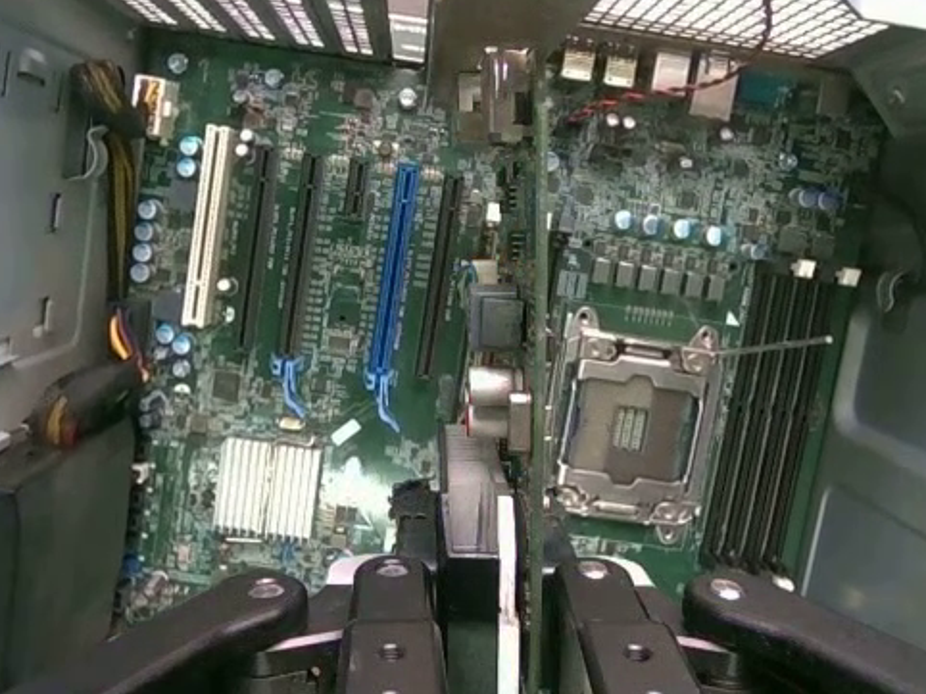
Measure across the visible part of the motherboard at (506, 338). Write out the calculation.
Physical size: about 30.5 cm
Endpoints: (154, 327), (837, 350)
Size in pixels = sqrt((837 - 154)^2 + (350 - 327)^2) = 683 px
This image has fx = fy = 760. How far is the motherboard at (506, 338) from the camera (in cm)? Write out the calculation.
Distance = focal length * physical size / size in pixels = 760 * 30.5 / 683 = 33.9 cm
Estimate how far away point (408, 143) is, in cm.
33.0
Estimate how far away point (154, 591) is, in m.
0.343
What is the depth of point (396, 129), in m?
0.330
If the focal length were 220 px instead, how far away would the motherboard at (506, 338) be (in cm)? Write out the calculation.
Distance = focal length * physical size / size in pixels = 220 * 30.5 / 683 = 9.8 cm
